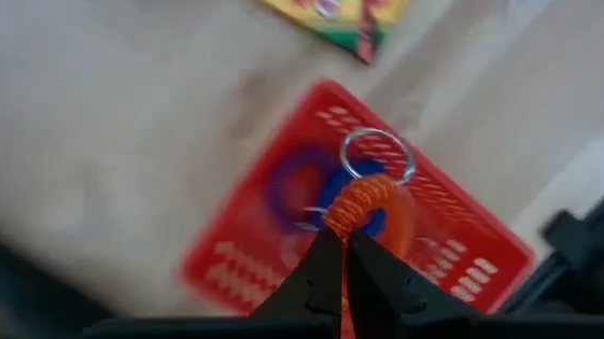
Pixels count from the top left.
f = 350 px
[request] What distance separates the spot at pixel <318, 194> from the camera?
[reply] About 0.205 m from the camera.
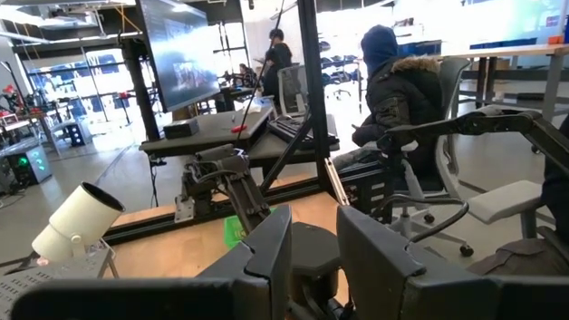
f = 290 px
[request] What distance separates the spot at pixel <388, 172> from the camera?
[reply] About 0.934 m from the camera.
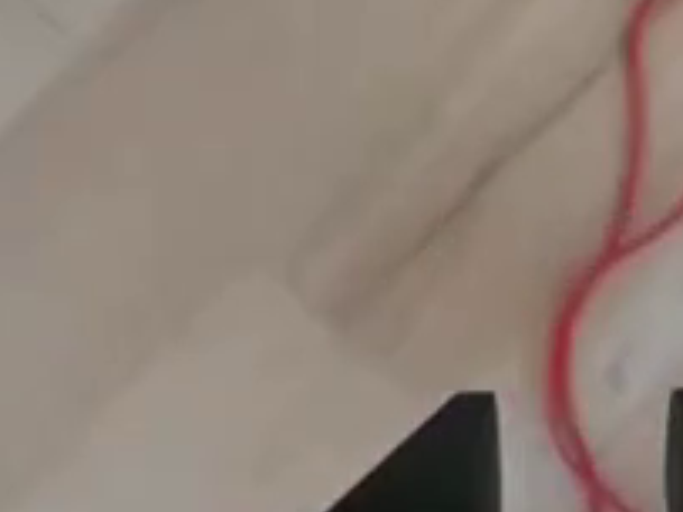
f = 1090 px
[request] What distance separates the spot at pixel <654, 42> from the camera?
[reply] About 0.191 m from the camera.
